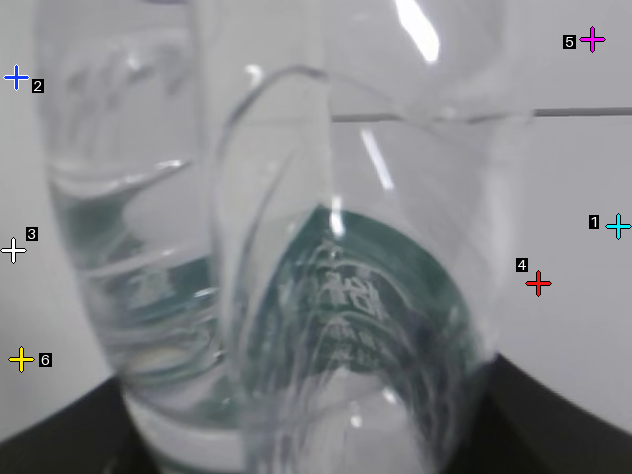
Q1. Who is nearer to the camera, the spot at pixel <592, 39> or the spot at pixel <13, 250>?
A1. the spot at pixel <13, 250>

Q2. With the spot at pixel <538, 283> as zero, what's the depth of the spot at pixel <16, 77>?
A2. -0.05 m

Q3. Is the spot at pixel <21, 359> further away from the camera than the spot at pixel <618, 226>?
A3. nope

